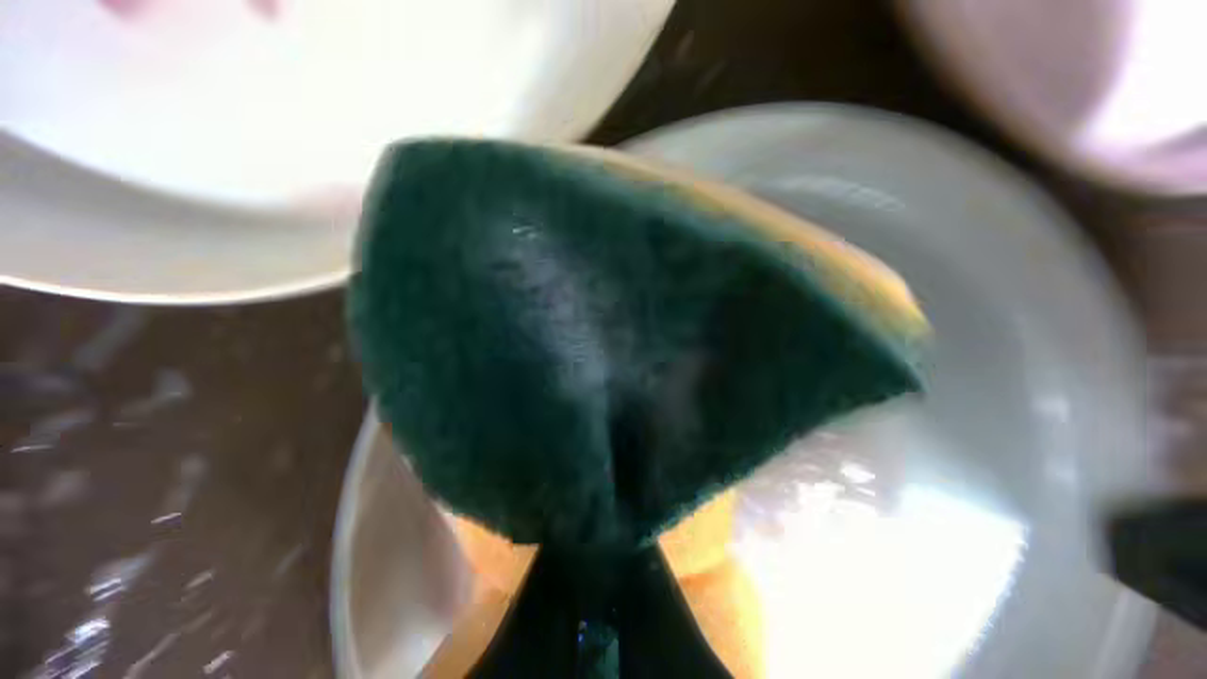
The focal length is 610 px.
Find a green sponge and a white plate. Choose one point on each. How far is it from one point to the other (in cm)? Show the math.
Green sponge: pixel (617, 329), depth ≈ 8.1 cm
White plate: pixel (928, 578), depth ≈ 16.1 cm
Offset in the image plane ≈ 10.6 cm
Depth offset = 16.1 − 8.1 = 8.0 cm
Straight-line distance = √(offset in the image plane² + depth offset²) = √(10.6² + 8.0²) = 13.3 cm
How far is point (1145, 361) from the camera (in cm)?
16.5
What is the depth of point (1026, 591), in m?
0.166
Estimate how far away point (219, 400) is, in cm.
12.2
